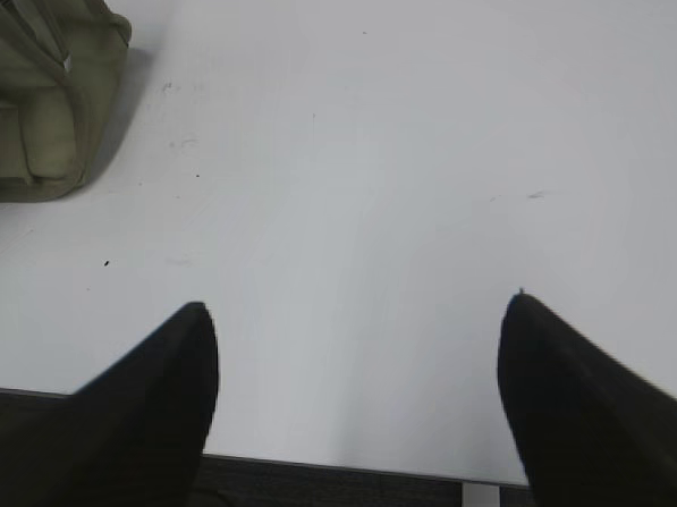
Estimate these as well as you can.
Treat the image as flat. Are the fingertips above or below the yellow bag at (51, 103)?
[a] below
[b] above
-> [a] below
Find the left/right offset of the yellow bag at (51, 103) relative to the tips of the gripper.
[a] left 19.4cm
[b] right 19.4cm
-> [a] left 19.4cm
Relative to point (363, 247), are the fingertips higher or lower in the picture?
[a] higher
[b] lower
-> [b] lower
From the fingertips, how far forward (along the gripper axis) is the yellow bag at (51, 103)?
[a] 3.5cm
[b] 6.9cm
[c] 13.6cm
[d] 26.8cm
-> [d] 26.8cm
